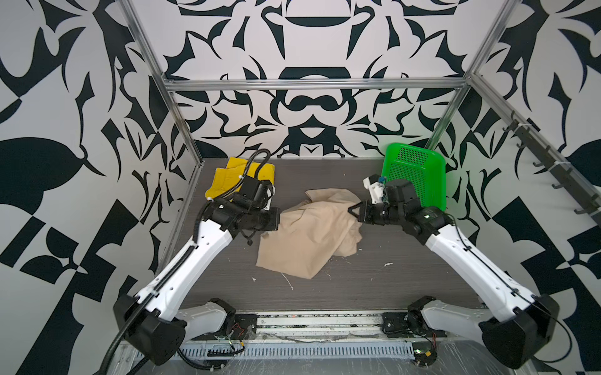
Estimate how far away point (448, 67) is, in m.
0.933
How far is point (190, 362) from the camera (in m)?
0.693
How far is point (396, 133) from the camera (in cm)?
117.9
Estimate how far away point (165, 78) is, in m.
0.940
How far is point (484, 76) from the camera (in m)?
0.892
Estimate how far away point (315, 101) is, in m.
1.050
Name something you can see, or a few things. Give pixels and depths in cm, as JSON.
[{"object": "white slotted cable duct", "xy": [331, 348], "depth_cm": 72.1}, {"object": "small green-lit electronics board", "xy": [425, 355], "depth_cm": 71.4}]
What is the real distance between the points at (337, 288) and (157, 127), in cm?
92.9
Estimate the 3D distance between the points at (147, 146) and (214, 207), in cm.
56.7
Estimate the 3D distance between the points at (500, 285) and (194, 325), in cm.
61.9
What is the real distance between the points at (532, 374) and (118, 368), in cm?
120.3
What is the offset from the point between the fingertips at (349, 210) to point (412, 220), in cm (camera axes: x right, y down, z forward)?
10.1, -0.1, -22.1
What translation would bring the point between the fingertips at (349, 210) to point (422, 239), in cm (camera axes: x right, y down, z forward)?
11.9, 4.0, -23.0
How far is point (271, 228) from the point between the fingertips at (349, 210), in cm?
26.4
